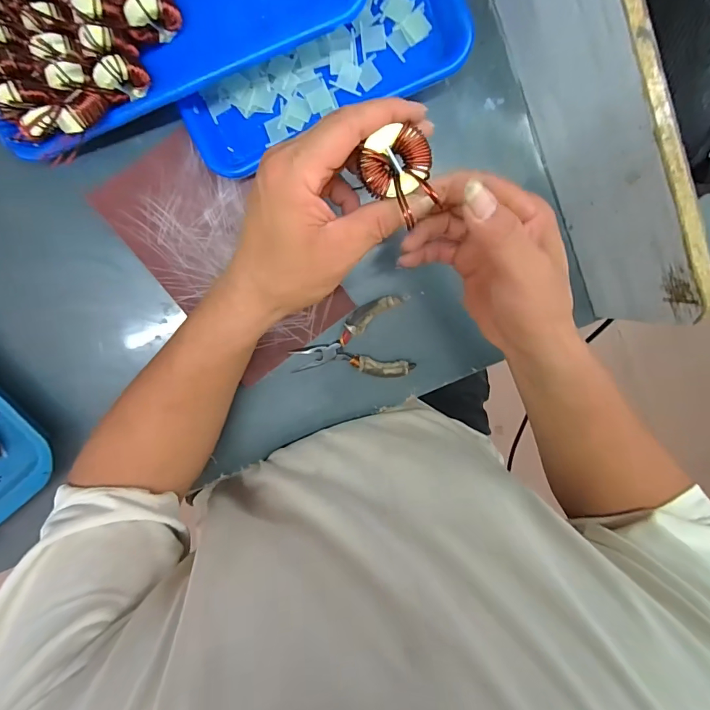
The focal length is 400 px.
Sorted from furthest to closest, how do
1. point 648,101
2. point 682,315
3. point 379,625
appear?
point 682,315
point 648,101
point 379,625

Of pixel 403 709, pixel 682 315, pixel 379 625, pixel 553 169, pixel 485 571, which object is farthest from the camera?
pixel 553 169

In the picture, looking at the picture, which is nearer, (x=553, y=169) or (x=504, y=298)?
(x=504, y=298)

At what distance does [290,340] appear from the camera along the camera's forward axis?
405mm

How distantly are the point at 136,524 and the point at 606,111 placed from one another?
18.69 inches

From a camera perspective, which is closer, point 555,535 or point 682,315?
point 555,535

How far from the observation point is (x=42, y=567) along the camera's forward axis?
10.70 inches

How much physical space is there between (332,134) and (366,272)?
203 millimetres

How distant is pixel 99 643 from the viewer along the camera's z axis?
22.9cm

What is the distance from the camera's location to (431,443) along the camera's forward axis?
1.251 feet

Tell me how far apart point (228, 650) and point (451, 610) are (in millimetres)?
118

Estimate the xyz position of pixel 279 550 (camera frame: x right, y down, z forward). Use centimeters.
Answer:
(-5.1, 13.1, 27.6)

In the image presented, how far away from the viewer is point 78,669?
21.6 cm

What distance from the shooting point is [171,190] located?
1.213 feet

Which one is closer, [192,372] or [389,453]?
[192,372]

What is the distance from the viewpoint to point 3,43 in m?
0.297

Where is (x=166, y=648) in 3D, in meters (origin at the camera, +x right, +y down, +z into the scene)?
(-0.099, 0.152, 0.216)

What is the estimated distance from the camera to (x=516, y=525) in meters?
0.281

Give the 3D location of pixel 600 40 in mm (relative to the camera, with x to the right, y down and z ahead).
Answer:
(177, -228, 285)

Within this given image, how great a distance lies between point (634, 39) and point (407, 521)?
36.5 centimetres

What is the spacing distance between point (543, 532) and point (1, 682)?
33.1 cm

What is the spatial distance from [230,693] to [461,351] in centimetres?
33.3

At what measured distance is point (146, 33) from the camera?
12.06 inches
